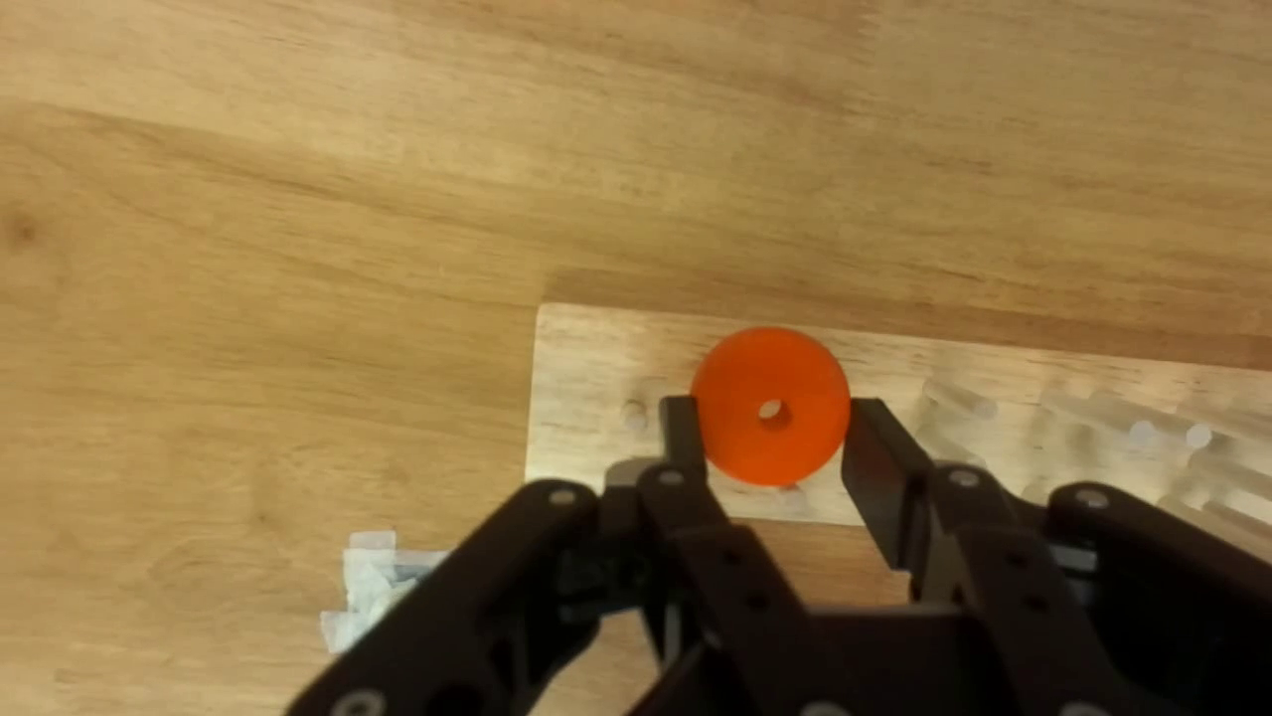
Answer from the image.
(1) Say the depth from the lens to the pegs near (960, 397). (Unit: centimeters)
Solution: 19.1 centimeters
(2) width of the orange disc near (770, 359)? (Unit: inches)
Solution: 1.4 inches
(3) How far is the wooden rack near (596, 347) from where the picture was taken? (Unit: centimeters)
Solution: 18.7 centimeters
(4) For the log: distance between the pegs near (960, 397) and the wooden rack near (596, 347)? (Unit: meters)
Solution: 0.096 meters
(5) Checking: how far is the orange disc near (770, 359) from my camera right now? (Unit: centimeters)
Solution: 16.3 centimeters
